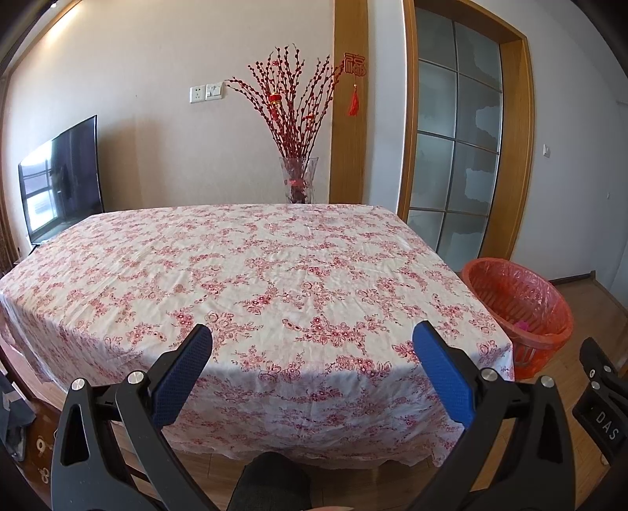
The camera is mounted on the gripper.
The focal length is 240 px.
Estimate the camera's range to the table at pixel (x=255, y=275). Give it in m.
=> 0.364 m from the camera.
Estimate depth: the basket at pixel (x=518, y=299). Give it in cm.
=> That's 43.3 cm.
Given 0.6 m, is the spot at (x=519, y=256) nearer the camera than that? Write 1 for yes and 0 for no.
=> 0
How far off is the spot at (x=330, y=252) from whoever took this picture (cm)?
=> It's 44.3 cm away.
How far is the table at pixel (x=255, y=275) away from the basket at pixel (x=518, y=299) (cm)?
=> About 60.6 cm, straight-line.
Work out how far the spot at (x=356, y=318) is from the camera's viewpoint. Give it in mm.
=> Looks like 285 mm.
